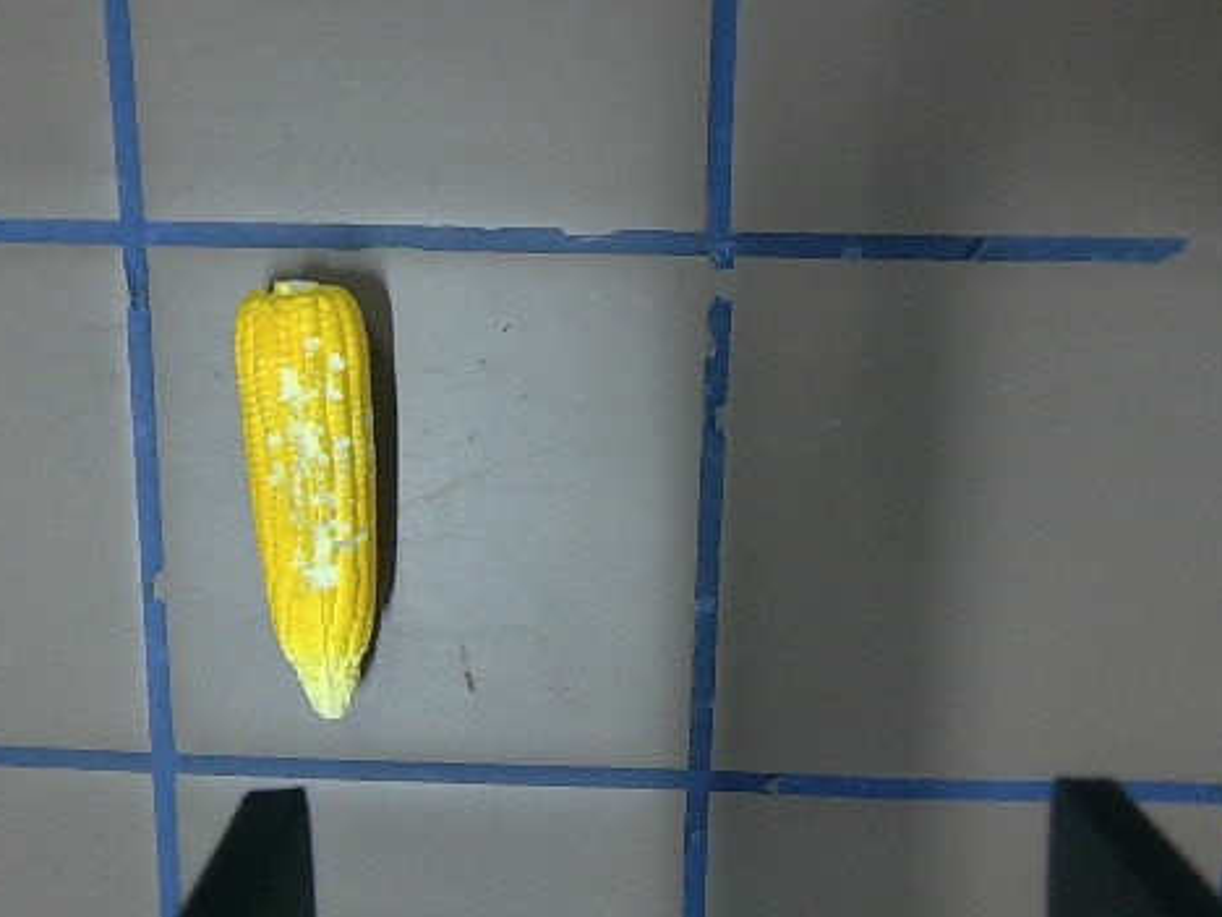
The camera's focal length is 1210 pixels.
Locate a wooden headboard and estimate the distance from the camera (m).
I can't tell, because I don't see any wooden headboard.

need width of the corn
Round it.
Approximately 0.05 metres.

